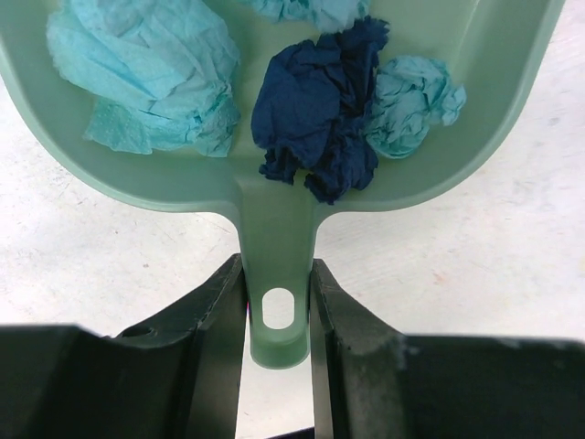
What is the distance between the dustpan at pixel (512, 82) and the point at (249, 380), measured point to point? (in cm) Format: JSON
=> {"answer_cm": 27.5}
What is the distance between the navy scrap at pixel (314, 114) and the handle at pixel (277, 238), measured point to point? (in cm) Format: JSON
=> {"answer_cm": 4.7}
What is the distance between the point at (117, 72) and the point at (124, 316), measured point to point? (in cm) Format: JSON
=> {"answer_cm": 20.7}
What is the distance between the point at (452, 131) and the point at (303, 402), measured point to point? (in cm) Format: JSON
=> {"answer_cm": 27.1}
